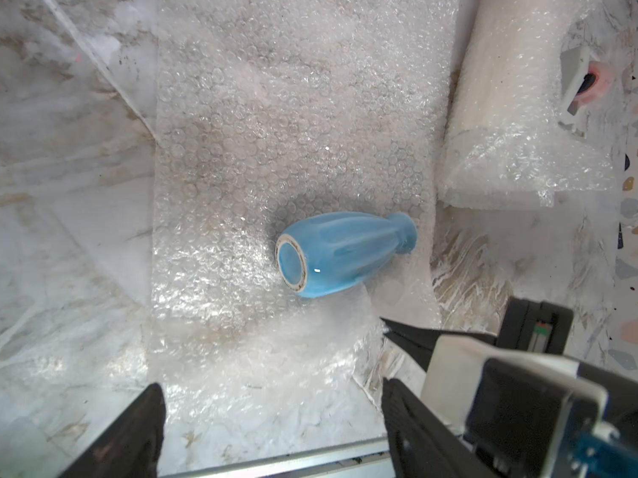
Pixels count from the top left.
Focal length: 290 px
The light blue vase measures 0.053 metres across.
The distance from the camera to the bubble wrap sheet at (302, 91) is 0.248 metres.
